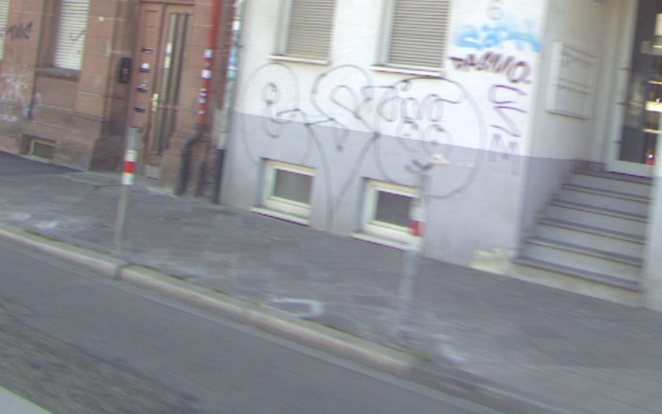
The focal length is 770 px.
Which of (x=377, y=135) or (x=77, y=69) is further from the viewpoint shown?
(x=77, y=69)

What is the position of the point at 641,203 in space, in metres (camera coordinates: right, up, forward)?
(3.25, 0.01, 7.75)

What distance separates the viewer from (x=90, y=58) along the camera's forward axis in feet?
40.0

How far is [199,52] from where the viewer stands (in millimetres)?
10682

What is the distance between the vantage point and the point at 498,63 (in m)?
7.73

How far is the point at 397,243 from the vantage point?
8715mm

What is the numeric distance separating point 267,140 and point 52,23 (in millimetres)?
5240

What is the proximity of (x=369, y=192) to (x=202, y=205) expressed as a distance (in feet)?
7.83

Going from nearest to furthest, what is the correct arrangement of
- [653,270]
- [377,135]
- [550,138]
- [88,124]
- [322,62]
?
1. [653,270]
2. [550,138]
3. [377,135]
4. [322,62]
5. [88,124]

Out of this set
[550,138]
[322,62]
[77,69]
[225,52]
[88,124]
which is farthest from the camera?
[77,69]

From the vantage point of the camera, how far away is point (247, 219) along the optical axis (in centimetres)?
976

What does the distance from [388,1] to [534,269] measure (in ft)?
11.2

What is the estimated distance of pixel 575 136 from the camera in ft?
27.5

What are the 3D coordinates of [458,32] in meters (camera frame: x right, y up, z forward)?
(1.35, 1.79, 8.05)

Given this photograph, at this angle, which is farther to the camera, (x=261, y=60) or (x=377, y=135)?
(x=261, y=60)

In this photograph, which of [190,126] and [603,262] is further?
[190,126]

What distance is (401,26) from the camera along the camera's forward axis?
871 centimetres

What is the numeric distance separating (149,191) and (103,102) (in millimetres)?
1932

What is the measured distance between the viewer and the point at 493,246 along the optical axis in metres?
7.83

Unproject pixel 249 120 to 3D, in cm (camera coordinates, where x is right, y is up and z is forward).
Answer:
(-101, 106, 1009)

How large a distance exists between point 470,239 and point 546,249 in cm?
80

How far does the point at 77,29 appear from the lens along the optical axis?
508 inches

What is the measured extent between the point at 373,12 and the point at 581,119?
2668 mm
